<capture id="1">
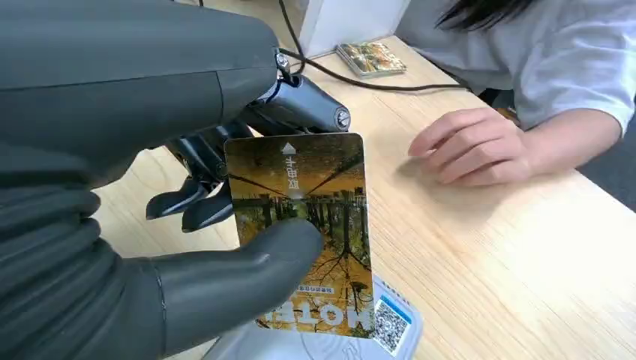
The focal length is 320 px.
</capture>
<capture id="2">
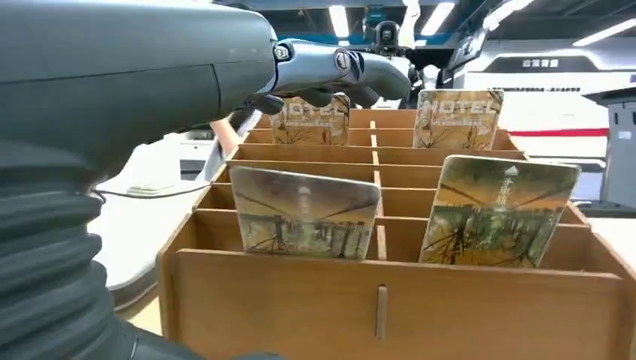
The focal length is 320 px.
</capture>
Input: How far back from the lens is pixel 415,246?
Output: Pixel 415,246 is at a depth of 6.4 inches.
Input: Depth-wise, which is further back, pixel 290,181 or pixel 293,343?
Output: Comparing pixel 293,343 and pixel 290,181, the more distant object is pixel 293,343.
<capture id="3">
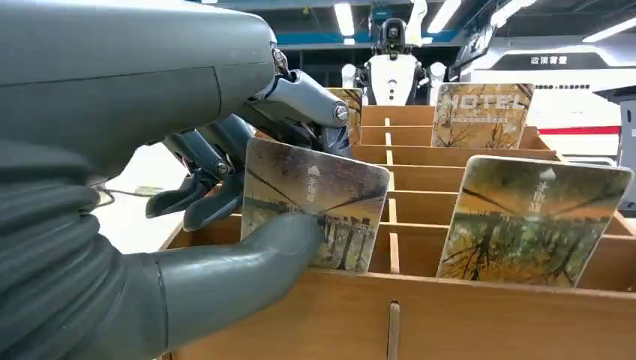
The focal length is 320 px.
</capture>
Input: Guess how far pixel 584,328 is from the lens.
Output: Along the camera's viewing axis, pixel 584,328 is 4.7 inches out.
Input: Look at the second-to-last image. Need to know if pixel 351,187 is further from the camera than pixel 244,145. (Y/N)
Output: N
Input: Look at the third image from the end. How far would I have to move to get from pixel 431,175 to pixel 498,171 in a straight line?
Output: Between pixel 431,175 and pixel 498,171, the distance is 2.2 inches.
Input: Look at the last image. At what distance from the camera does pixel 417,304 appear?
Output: In camera coordinates, pixel 417,304 has a depth of 5.0 inches.
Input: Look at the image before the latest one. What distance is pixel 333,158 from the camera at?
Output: The camera sees pixel 333,158 at a depth of 9.0 inches.
